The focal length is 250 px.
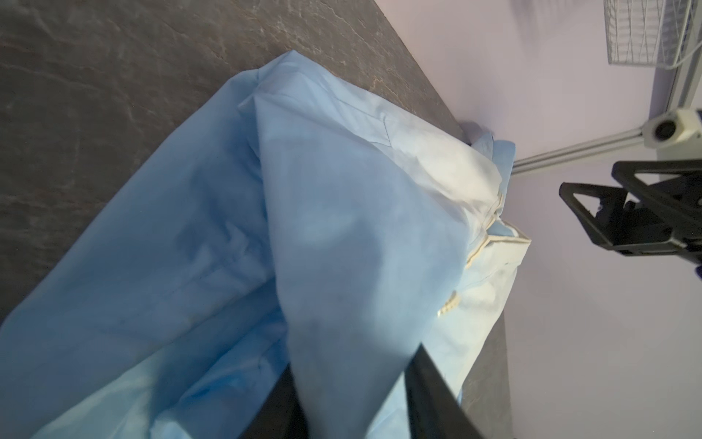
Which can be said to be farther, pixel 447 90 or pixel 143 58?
pixel 447 90

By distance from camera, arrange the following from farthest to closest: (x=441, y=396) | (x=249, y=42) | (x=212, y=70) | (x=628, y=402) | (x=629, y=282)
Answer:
1. (x=629, y=282)
2. (x=628, y=402)
3. (x=249, y=42)
4. (x=212, y=70)
5. (x=441, y=396)

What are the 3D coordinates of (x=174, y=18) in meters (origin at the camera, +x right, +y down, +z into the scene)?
(-0.130, -0.133, 0.177)

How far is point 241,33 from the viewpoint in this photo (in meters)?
0.214

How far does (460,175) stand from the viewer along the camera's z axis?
1.174ft

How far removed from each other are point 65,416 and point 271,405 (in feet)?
0.366

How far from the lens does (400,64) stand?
1.412ft

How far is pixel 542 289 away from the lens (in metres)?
0.679

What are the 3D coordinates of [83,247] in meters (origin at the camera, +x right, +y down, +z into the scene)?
(-0.132, 0.014, 0.119)

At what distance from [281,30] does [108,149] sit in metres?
0.186

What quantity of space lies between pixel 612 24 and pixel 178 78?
1.630ft

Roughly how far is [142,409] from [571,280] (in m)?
0.857

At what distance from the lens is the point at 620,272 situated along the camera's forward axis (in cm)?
59.7

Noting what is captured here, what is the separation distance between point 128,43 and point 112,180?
84 mm

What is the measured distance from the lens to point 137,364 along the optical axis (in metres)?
0.117

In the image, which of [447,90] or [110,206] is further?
[447,90]

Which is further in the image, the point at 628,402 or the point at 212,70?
the point at 628,402

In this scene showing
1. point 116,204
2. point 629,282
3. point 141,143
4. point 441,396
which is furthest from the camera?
point 629,282

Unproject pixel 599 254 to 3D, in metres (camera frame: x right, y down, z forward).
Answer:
(0.624, 0.092, 0.629)

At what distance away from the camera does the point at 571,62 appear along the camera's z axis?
0.498 meters

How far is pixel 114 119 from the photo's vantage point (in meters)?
0.146

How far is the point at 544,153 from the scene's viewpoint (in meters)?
0.764

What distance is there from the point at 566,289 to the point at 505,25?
2.004ft
